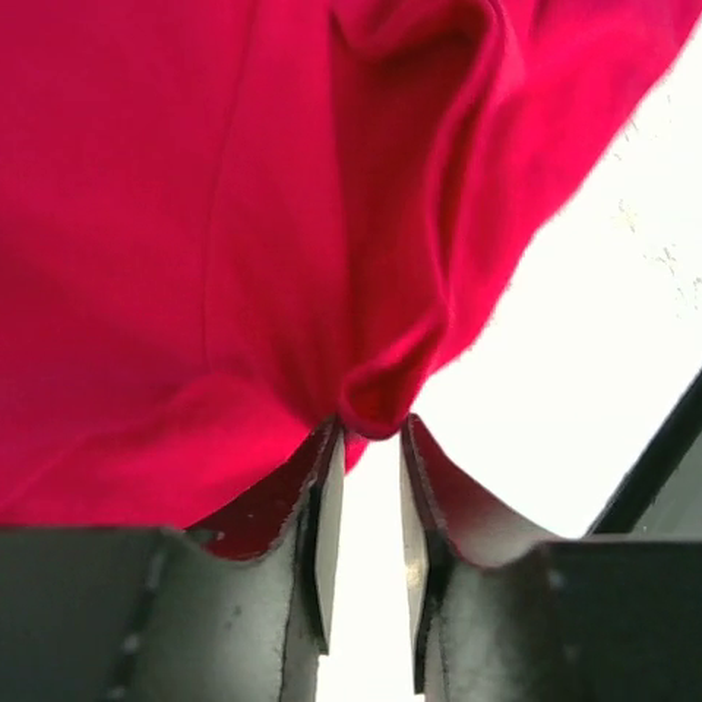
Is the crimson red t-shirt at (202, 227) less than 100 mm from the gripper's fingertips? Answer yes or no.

Yes

